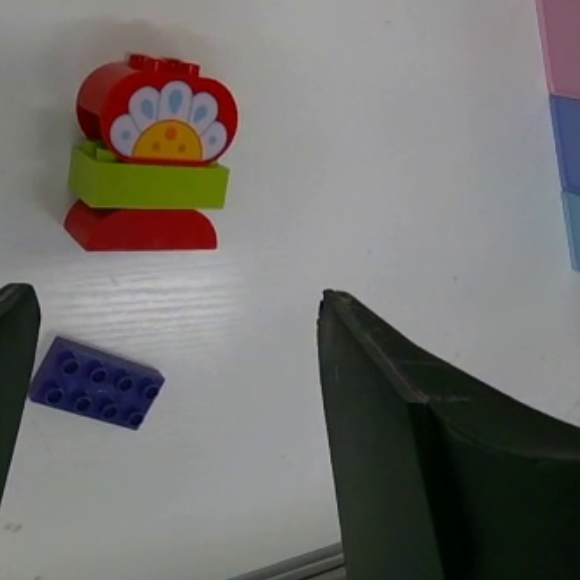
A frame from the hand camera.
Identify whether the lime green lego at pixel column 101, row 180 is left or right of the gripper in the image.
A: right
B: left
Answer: B
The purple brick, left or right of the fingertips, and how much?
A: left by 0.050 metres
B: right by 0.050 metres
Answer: A
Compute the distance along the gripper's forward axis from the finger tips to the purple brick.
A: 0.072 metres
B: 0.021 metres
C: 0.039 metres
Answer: A
